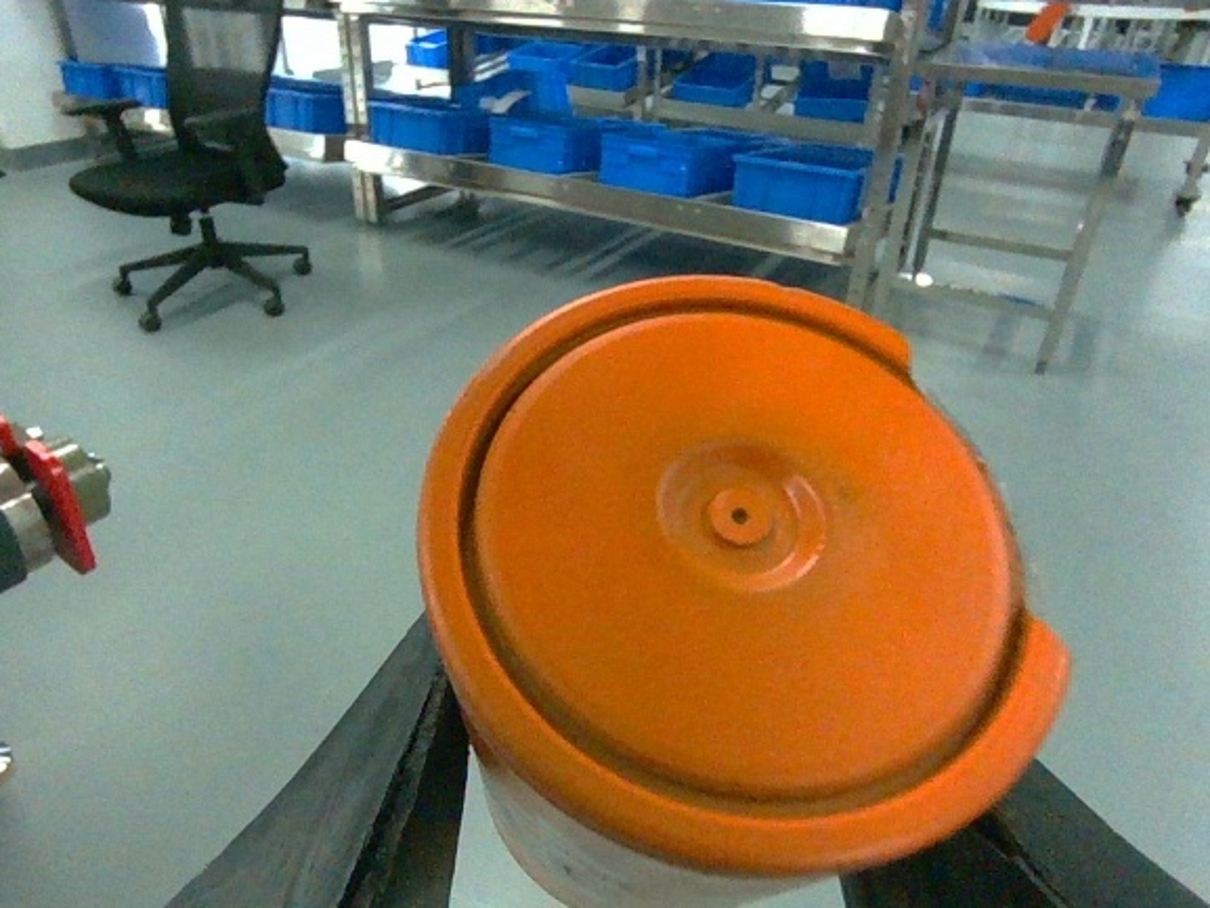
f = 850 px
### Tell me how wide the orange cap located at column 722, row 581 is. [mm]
44 millimetres, roughly.

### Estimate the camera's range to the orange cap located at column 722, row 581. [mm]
Roughly 64 millimetres.

